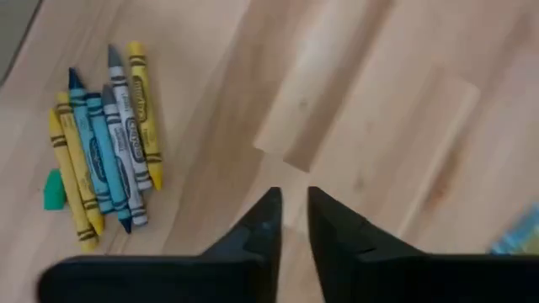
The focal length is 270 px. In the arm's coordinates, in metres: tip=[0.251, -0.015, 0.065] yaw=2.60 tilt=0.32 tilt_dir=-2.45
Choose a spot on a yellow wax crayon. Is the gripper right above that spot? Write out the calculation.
Yellow wax crayon: at (87, 235)
Where the gripper would land: (274, 176)
Gap right in the picture ≈ -0.119 m
Gap up in the picture ≈ -0.035 m
Picture right, in the arm's axes = (cos(yaw), sin(yaw)) = (cos(2.60), sin(2.60)) = (-0.857, 0.516)
Picture up, in the arm's axes = (-sin(yaw), cos(yaw)) = (-0.516, -0.857)
Move = gap right × picture right + gap up × picture up = -0.119 × (-0.857, 0.516) + (-0.035) × (-0.516, -0.857) = (0.120, -0.031) m
New position = tip + move = (0.251, -0.015) + (0.120, -0.031) = (0.371, -0.046) m
Distance to move = √(0.120² + (-0.031)²) = 0.124 m
Lined up (within 0.02 m)? 0.124 ≥ 0.02, so no
